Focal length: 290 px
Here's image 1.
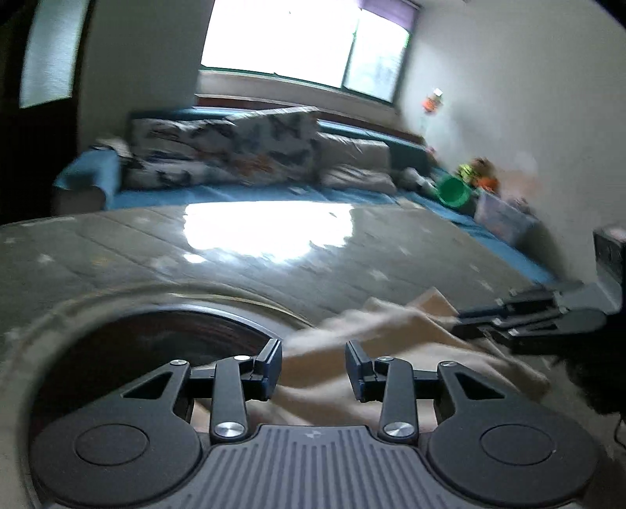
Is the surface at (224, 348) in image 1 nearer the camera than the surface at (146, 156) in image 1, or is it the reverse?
surface at (224, 348) in image 1
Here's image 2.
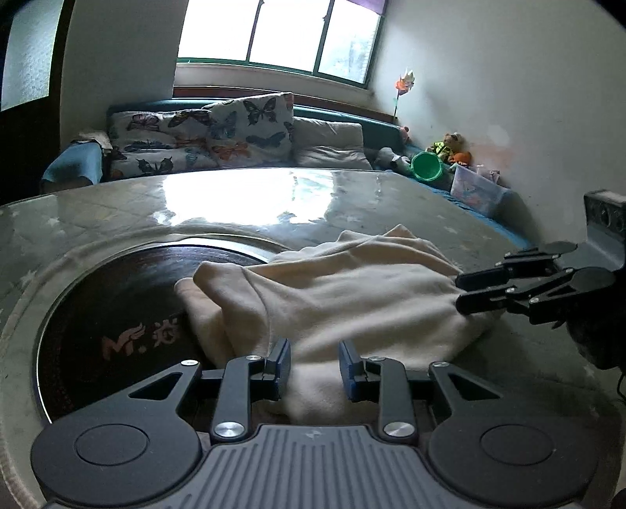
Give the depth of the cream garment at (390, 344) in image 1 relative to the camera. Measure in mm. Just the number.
224
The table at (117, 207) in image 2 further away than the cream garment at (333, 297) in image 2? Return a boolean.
True
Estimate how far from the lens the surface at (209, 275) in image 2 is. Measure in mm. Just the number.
183
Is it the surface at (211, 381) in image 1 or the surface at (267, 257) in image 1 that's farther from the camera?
surface at (267, 257) in image 1
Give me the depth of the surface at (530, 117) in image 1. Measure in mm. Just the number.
1440
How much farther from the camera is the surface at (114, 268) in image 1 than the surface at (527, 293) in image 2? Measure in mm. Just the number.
75
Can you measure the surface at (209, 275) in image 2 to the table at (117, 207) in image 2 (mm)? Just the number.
249
